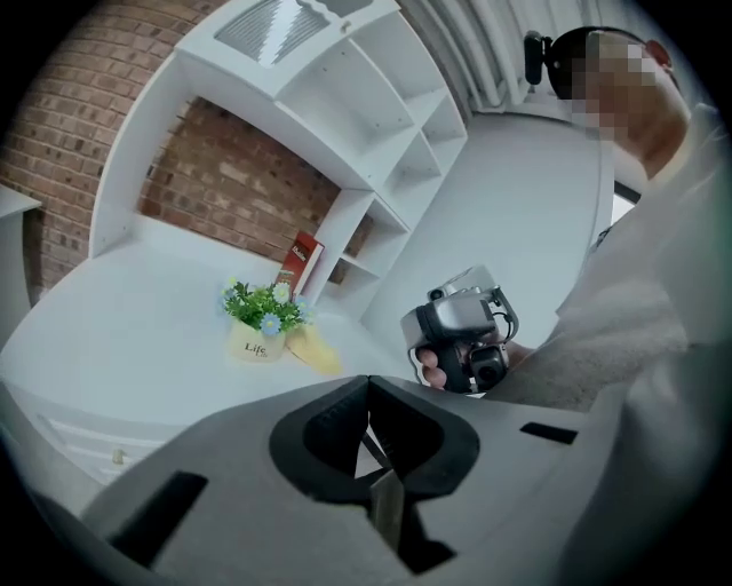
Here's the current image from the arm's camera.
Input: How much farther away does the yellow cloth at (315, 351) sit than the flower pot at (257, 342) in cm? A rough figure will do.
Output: 14 cm.
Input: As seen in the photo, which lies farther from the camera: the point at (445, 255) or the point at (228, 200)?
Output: The point at (445, 255).
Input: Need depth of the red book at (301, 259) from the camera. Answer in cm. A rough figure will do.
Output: 60 cm.
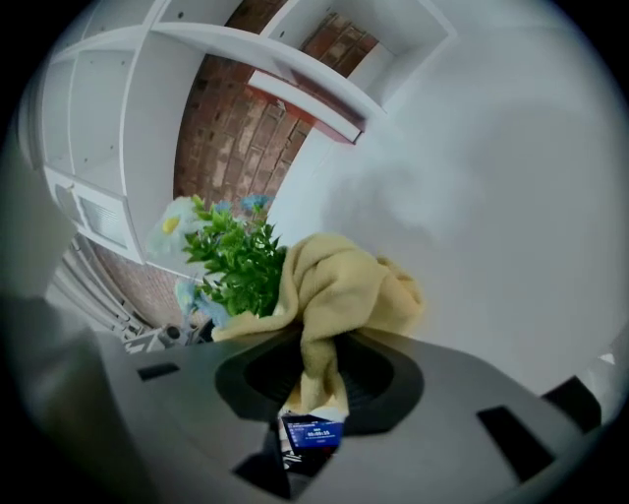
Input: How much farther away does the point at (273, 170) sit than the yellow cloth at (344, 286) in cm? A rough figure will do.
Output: 44 cm.
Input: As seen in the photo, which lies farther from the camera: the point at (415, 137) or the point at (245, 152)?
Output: The point at (245, 152).
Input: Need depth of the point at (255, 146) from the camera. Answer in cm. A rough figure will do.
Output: 46 cm.
